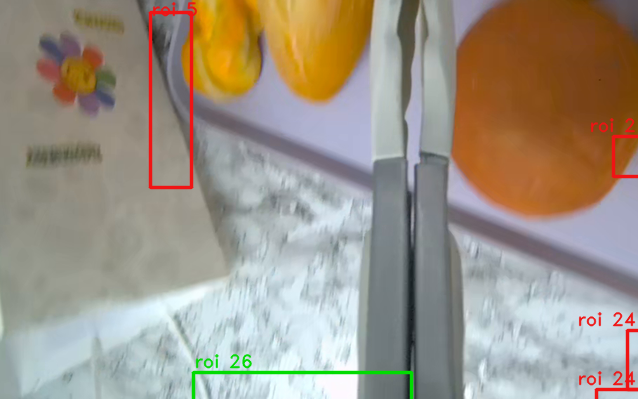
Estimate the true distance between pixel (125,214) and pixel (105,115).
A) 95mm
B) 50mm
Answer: B
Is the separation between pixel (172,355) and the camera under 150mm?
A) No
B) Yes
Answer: A
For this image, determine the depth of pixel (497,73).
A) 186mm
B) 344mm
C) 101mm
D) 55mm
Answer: A
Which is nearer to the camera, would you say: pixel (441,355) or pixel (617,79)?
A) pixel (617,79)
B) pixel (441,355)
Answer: B
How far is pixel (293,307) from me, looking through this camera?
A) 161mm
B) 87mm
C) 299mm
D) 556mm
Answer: C
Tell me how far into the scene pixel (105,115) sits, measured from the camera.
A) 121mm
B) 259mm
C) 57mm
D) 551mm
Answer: B
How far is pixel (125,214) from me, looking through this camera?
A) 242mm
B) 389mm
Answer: A
